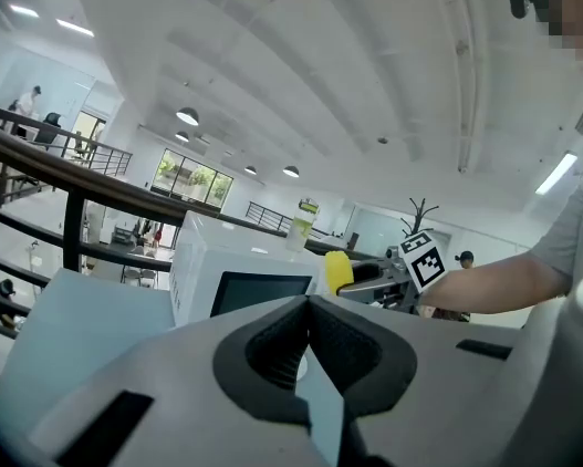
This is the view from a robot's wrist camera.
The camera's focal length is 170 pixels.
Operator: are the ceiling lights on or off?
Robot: they're on
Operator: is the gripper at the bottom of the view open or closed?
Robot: mostly closed
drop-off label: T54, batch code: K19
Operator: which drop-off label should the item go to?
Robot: T54
Operator: From this vantage point, how far off is the spot at <251, 211>? (Unit: feet) A rough figure will do. Reply in plain English.
Robot: The estimated depth of the spot at <251, 211> from the camera is 20 feet.
Operator: How much distance lies between the spot at <222, 170> and the spot at <233, 221>, point to point? (Unit: feet) A rough figure will do. Reply in plain English.
Robot: The distance of the spot at <222, 170> from the spot at <233, 221> is about 22 feet.
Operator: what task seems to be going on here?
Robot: someone seems to be using a hand-held gripper to handle a yellow object beside a white box-shaped appliance.
